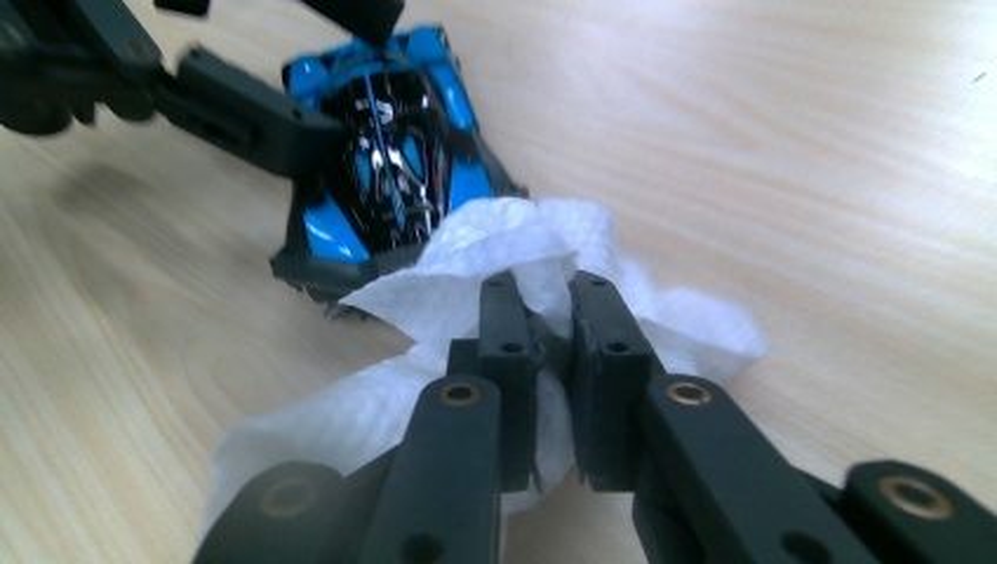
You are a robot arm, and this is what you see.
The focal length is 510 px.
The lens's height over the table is five inches.
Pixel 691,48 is zero inches above the table.
